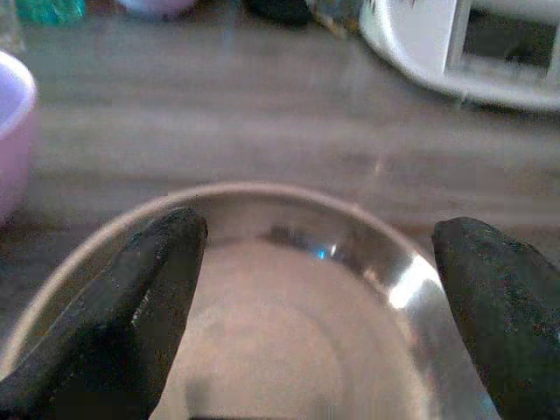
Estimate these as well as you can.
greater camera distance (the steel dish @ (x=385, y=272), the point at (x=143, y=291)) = steel dish @ (x=385, y=272)
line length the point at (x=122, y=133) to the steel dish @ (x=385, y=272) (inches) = 7.4
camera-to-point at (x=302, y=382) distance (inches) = 5.4
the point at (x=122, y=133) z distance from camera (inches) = 9.3
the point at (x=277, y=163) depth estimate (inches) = 9.5
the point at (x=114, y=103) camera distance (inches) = 10.3
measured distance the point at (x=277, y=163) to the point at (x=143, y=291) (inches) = 7.3
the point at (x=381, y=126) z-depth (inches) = 12.1
